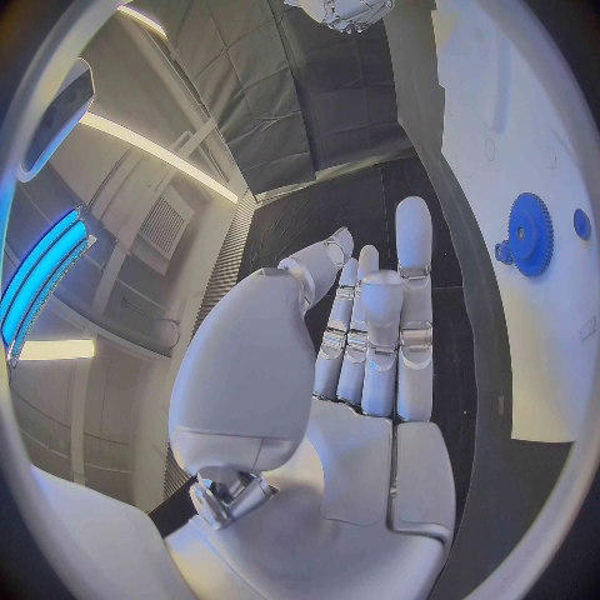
<question>Which of these is closer to the viewer: the point at 190,234 or the point at 329,115?</question>
<answer>point at 329,115</answer>
<question>Which of these is closer to the viewer: the point at 249,175 or the point at 295,233?</question>
<answer>point at 295,233</answer>
<question>Which of these is closer to the viewer: the point at 219,275 or the point at 178,288?</question>
<answer>point at 219,275</answer>
<question>I'd like the distance from the camera to the point at 290,151. In centimetres, please. Just the number.</question>
<answer>107</answer>
